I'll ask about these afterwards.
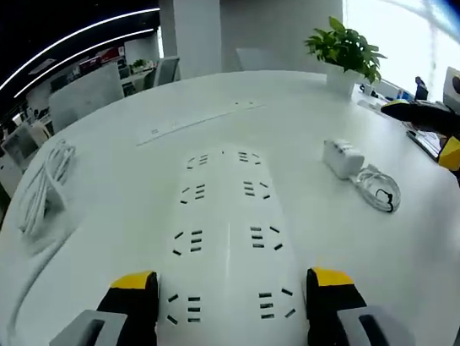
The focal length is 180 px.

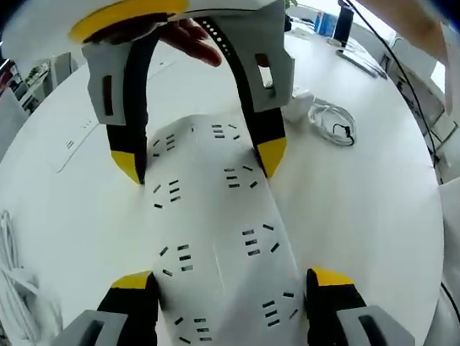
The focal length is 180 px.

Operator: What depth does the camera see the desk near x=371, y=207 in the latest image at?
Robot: Approximately 139 millimetres
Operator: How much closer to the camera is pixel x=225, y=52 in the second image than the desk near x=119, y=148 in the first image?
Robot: 204 millimetres
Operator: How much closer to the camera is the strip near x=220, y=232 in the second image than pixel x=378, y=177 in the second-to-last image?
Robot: 90 millimetres
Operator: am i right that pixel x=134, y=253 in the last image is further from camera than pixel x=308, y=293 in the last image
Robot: Yes
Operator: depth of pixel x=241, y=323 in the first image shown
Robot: Approximately 67 millimetres
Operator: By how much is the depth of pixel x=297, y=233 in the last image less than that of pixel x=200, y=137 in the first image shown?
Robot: 152 millimetres
